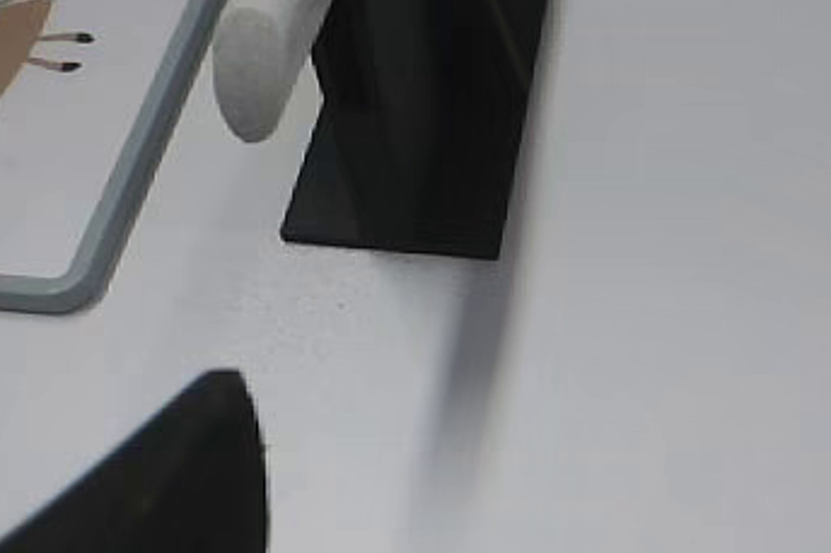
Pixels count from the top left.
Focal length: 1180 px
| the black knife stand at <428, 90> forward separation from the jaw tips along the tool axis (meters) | 0.290 |
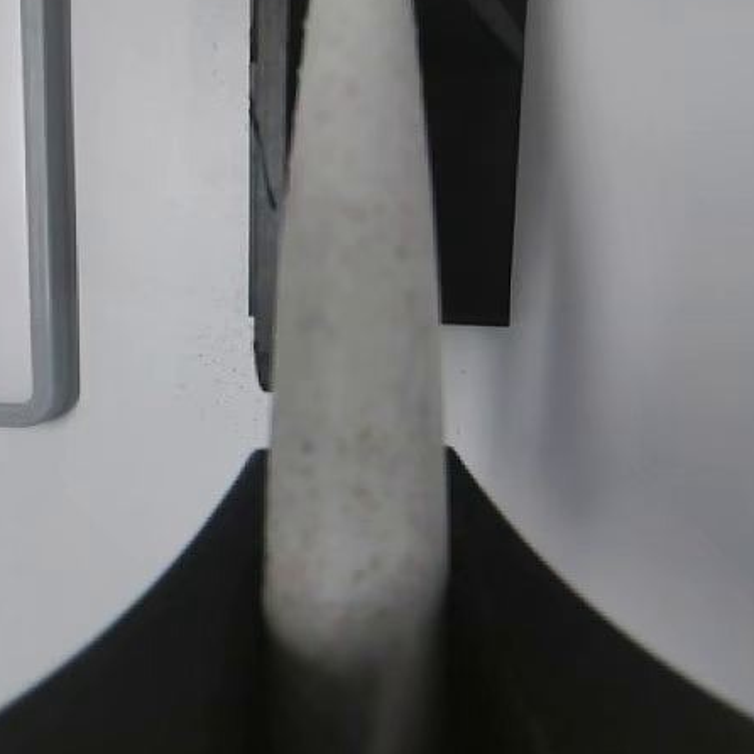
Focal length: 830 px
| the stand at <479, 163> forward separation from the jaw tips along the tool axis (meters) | 0.135 |
